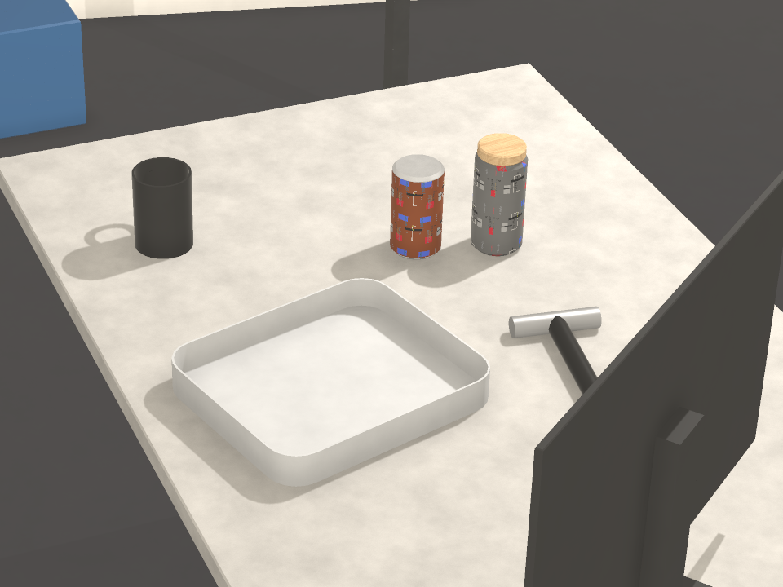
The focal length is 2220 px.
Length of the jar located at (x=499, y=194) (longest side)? 0.16 metres
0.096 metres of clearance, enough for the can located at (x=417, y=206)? yes
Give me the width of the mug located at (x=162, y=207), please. 0.07 metres
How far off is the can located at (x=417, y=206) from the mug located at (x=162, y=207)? 0.32 metres
